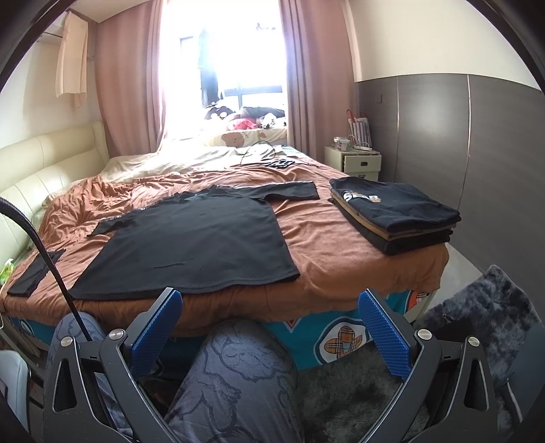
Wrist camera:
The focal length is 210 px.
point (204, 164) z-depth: 1.41 meters
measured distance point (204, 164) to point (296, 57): 1.29 meters
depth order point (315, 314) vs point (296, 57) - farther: point (296, 57)
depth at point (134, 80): 1.31 meters
